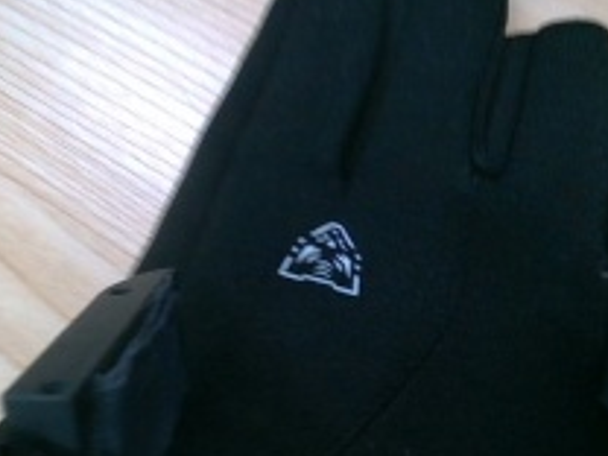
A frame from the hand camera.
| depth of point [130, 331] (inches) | 3.0 |
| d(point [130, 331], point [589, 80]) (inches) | 4.5 |
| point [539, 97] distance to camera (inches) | 5.4 |
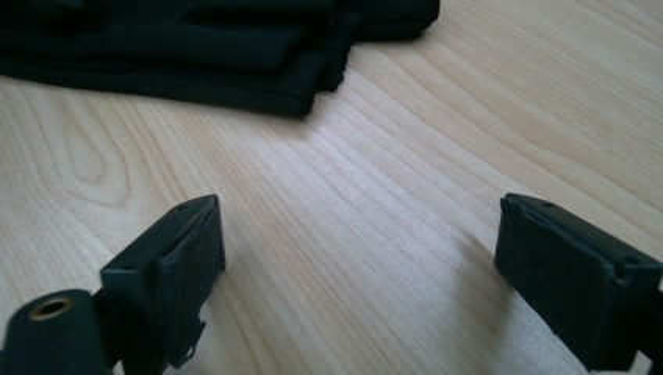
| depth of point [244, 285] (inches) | 3.8 |
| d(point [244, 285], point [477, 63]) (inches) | 5.1 |
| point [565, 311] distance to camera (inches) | 2.7 |
